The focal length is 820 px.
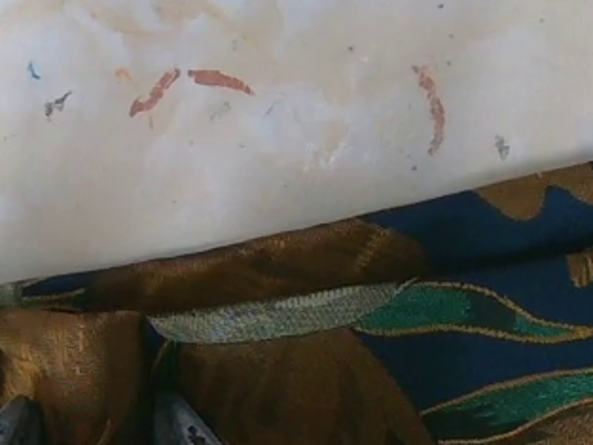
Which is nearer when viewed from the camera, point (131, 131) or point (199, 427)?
point (199, 427)

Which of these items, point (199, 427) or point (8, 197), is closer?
point (199, 427)

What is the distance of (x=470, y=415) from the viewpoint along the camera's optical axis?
0.432 ft

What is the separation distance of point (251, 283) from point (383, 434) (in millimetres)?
32

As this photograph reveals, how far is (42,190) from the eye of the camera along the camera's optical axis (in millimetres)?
151

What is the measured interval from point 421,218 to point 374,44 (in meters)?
0.029

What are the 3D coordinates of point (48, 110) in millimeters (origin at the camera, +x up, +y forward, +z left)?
(21, 149, 46)

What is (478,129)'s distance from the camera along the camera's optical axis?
137 mm

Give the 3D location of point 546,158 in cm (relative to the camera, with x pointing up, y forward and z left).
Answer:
(0.9, 13.6, -3.6)

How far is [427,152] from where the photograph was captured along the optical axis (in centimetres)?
13.9

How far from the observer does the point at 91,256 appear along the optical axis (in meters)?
0.151

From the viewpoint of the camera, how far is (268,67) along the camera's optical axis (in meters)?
0.141

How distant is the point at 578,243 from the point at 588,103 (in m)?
0.021

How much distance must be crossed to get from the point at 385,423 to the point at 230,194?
0.046 metres

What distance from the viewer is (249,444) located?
13.7 centimetres

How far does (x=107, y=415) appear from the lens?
13.3cm

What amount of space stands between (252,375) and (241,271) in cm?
1.8

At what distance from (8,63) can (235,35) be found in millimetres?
44

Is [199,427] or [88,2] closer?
[199,427]

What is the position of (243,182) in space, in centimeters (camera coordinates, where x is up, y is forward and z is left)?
(0.7, 14.4, 1.0)

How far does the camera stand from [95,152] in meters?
0.148
